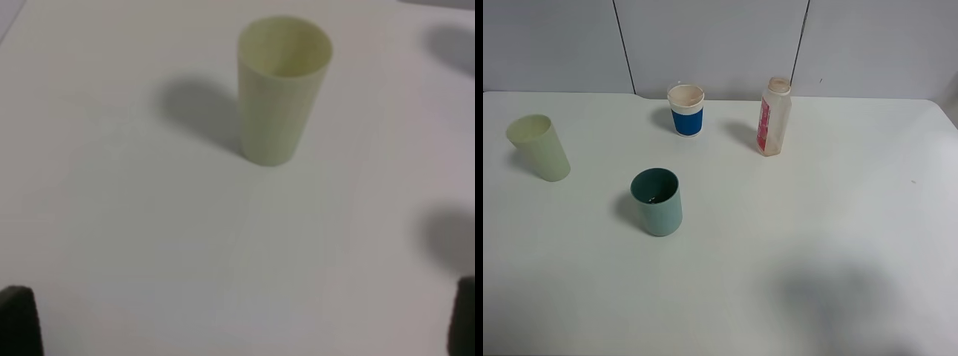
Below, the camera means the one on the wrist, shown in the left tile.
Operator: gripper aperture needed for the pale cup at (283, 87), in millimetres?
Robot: 54 millimetres
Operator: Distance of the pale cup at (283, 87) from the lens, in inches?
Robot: 12.5 inches
